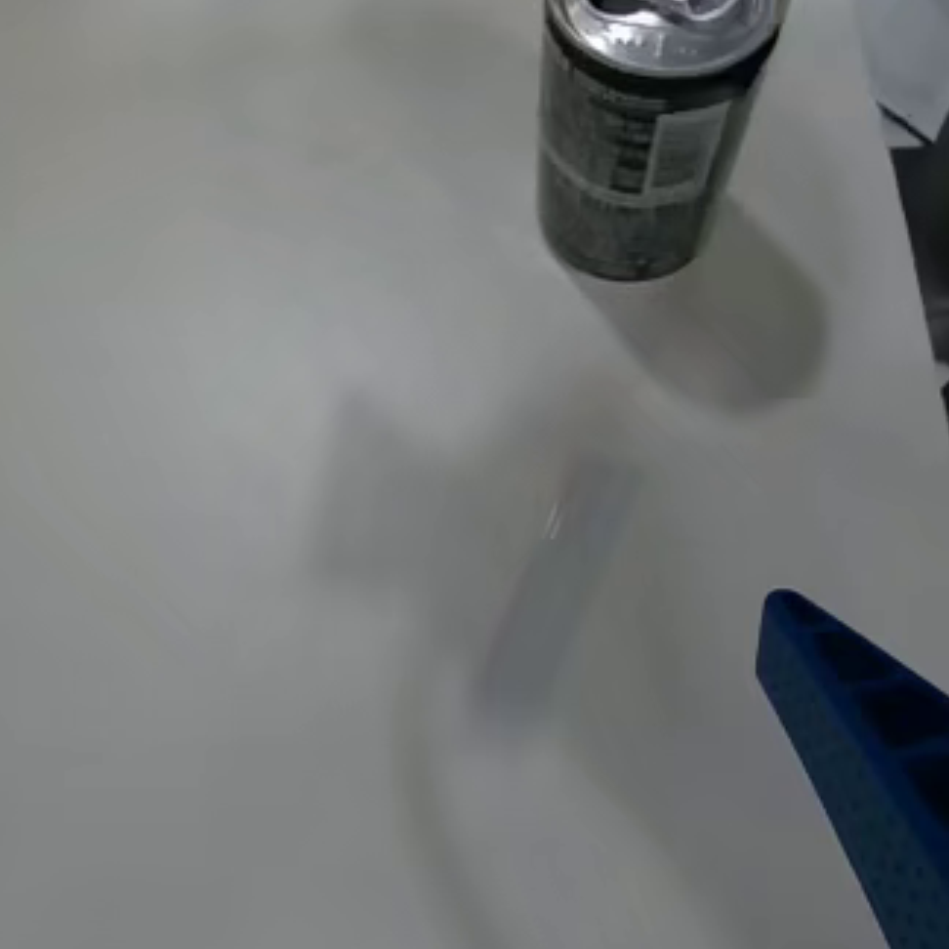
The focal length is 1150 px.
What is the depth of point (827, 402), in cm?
30.9
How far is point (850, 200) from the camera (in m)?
0.33
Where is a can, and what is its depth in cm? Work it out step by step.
Pixel: (654, 48)
Endpoints: (542, 47), (748, 115)
Apparent size = √((748 - 542)² + (115 - 47)²) = 217 px
Actual size ≈ 4.9 cm
Distance from the camera = focal length · actual size / apparent size = 1150 · 4.9 / 217 = 26.0 cm
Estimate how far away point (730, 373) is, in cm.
31.6
